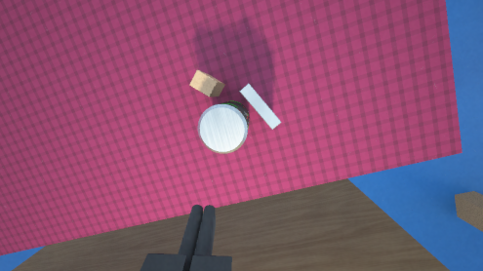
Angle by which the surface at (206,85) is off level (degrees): 0
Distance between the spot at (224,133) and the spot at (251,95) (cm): 6.0
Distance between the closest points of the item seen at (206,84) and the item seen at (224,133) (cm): 1.6
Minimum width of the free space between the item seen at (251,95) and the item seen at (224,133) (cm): 1.5
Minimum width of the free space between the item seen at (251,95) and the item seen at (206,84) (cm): 3.7
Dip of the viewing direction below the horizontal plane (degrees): 77
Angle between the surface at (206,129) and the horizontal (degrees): 0
